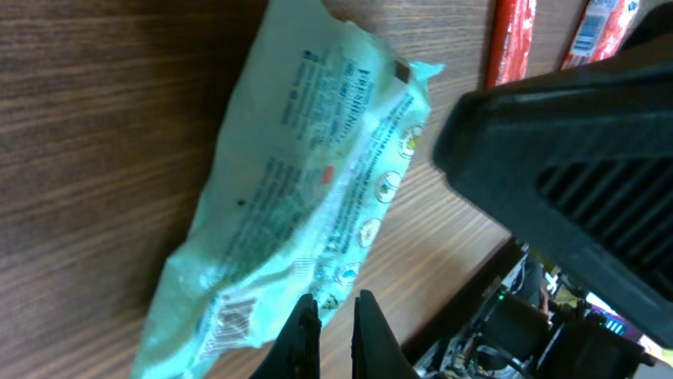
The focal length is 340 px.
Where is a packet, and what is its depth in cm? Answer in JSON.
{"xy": [328, 111], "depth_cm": 8.7}
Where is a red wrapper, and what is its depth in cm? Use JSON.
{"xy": [503, 41], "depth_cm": 18.1}
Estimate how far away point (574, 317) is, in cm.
37.4
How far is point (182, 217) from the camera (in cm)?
10.2
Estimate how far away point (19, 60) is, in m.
0.064
